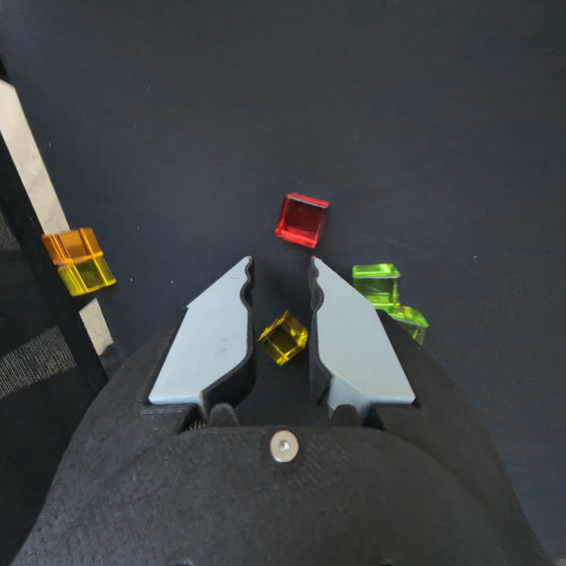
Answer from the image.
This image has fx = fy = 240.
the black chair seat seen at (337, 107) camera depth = 12.9 centimetres.
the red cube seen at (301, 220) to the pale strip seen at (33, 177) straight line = 22.3 centimetres.
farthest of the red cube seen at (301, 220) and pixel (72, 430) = Pixel (72, 430).
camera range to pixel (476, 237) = 13.7 centimetres.
